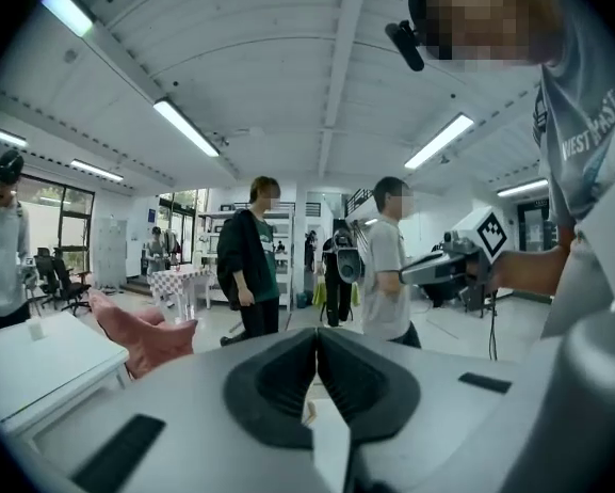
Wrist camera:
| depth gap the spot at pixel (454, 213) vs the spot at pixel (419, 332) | 1.0 m |
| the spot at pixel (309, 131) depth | 2.0 m |
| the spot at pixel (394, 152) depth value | 2.2 m |
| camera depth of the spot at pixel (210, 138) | 1.9 m |
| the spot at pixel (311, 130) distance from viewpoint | 1.8 m |
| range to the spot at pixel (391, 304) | 0.7 m |
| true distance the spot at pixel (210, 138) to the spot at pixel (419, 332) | 4.1 m |
